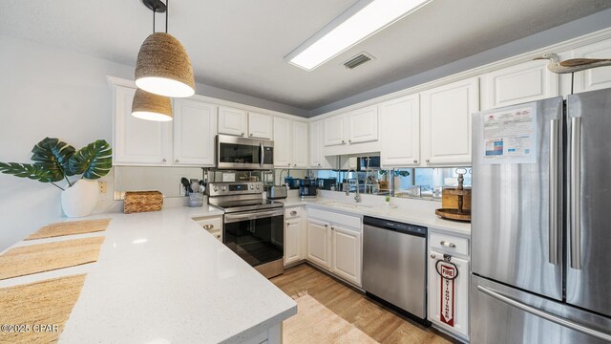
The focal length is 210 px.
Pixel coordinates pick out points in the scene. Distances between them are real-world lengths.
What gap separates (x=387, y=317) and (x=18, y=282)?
7.65ft

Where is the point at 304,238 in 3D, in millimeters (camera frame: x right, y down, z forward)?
(-20, 914, 2945)

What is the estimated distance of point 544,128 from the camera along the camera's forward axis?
3.94 ft

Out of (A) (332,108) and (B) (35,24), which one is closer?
(B) (35,24)

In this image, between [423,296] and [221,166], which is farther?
[221,166]

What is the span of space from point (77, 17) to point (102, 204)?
64.1 inches

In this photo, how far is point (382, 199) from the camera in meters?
2.72

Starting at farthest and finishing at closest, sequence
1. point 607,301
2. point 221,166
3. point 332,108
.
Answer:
point 332,108
point 221,166
point 607,301

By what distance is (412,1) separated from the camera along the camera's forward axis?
1323 mm

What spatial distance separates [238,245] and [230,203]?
61cm

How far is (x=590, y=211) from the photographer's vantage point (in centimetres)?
106

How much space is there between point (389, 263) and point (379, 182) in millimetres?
1089

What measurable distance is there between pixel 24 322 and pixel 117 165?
193cm

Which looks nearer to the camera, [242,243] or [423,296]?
[423,296]

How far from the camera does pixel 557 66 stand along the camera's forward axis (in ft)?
4.10

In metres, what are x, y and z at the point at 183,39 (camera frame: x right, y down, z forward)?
(-1.06, -1.15, 1.86)

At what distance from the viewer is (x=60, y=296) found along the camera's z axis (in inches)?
27.8

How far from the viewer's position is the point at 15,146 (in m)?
1.87

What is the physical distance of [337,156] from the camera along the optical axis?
3.31 m

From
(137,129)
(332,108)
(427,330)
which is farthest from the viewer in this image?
(332,108)

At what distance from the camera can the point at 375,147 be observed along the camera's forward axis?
2564mm

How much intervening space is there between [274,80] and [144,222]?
205 centimetres

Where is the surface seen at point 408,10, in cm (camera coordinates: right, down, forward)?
(67, -105, 139)
